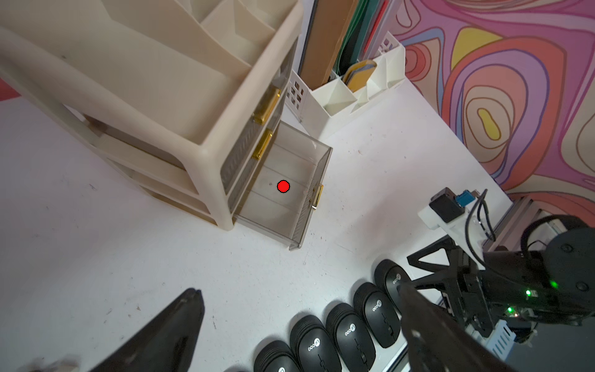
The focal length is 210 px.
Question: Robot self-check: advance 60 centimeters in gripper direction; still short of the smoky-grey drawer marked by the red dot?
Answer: no

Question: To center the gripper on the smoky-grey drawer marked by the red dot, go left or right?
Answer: Confirmed: left.

